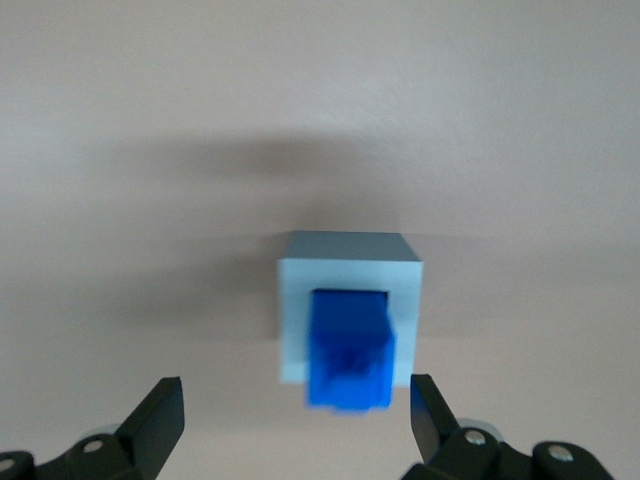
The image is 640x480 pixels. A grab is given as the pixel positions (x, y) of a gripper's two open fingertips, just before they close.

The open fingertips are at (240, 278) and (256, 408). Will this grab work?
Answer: No

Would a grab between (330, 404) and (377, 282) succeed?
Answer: Yes

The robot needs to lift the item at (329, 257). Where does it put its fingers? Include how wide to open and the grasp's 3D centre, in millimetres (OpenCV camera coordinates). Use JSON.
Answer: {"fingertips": [[275, 366], [420, 366]], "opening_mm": 89, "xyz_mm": [14, 78, 237]}

